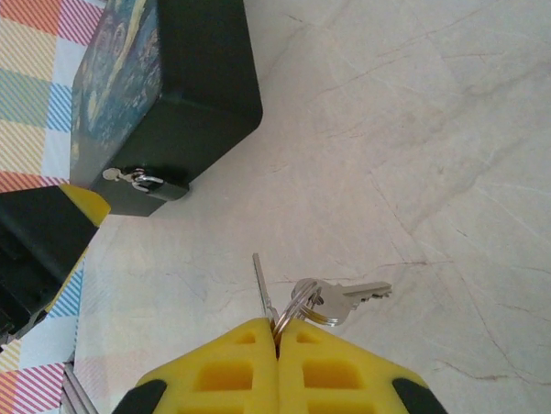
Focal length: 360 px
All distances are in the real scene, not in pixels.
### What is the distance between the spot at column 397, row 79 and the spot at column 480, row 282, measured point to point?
Approx. 113 millimeters.

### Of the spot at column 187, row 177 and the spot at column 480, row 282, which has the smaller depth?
The spot at column 480, row 282.

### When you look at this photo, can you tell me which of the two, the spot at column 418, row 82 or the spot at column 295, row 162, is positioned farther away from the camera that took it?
The spot at column 295, row 162.

